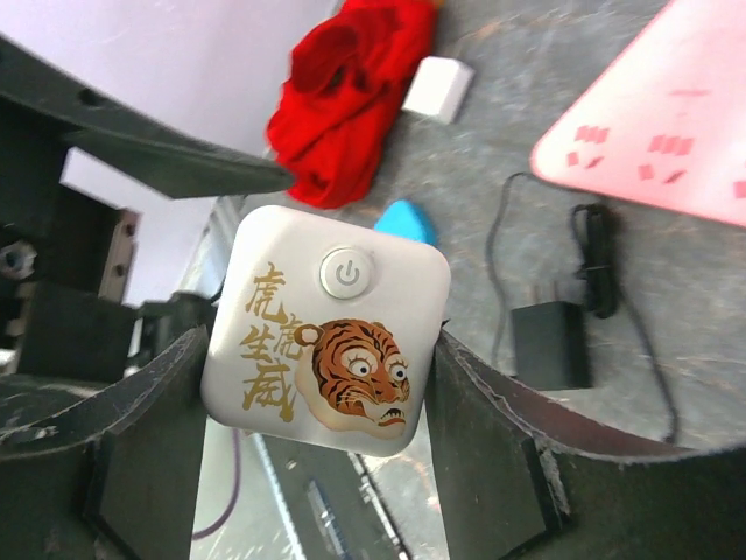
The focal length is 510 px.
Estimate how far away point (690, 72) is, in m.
0.231
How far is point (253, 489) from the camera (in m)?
0.559
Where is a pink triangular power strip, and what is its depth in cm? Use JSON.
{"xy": [685, 137], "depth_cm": 23.3}
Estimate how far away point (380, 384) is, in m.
0.122
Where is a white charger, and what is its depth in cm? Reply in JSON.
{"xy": [442, 76], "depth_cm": 38.9}
